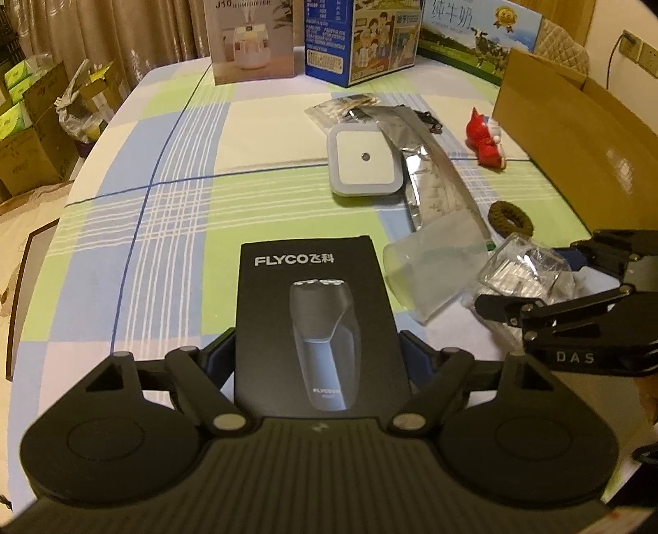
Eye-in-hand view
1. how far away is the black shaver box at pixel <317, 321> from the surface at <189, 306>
4.4 inches.
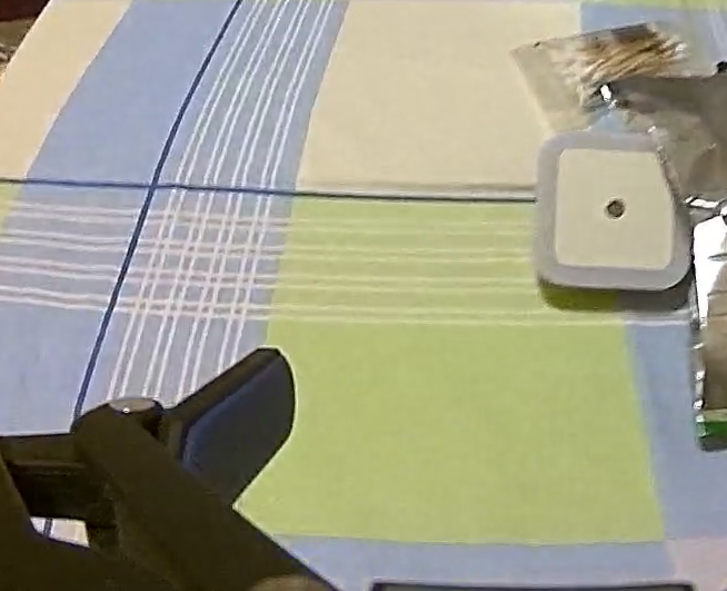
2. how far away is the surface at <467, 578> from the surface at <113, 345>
6.8 inches.
